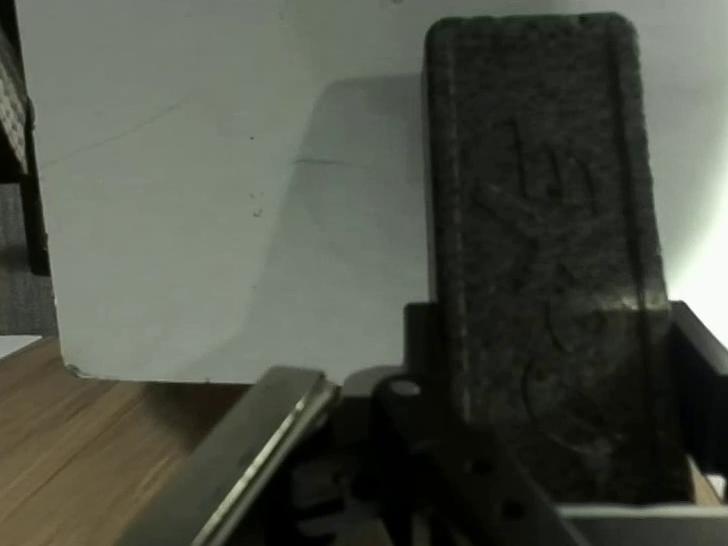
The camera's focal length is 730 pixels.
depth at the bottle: Can't see any bottle.
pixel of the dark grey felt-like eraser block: column 538, row 163
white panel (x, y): column 184, row 233
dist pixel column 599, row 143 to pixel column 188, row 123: 12.6 cm.
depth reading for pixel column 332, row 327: 22.9 cm.
